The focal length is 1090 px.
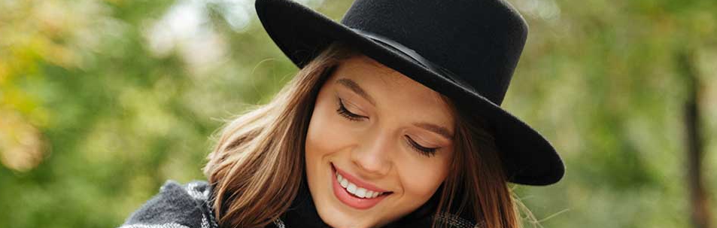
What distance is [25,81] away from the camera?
1217cm

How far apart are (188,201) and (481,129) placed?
556mm

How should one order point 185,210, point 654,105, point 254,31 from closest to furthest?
point 185,210 → point 254,31 → point 654,105

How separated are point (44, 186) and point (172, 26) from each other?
2.85 m

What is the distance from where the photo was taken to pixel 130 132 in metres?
14.6

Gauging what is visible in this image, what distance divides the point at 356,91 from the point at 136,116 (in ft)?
42.7

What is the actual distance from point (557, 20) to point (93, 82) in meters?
6.03

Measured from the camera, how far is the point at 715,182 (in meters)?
23.8

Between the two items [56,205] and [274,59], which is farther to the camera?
[56,205]

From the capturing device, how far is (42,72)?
13.3m

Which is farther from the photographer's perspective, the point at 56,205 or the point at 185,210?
the point at 56,205

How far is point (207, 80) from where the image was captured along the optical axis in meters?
15.1

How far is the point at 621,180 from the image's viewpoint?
23.2 metres

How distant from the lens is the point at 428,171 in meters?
1.97

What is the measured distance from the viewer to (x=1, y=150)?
5918 mm

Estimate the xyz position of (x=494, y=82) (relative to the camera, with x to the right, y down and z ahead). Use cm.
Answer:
(24, -6, 195)

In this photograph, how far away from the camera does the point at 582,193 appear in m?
21.8

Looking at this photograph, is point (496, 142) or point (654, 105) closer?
point (496, 142)

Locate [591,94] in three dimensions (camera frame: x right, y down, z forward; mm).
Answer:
(3126, -258, 14822)

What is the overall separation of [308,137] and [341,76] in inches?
5.0

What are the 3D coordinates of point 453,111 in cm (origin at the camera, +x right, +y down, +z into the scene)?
(17, 0, 195)

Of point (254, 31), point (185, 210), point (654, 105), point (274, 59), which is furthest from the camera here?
point (654, 105)

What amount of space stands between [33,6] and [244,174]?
3.80 metres
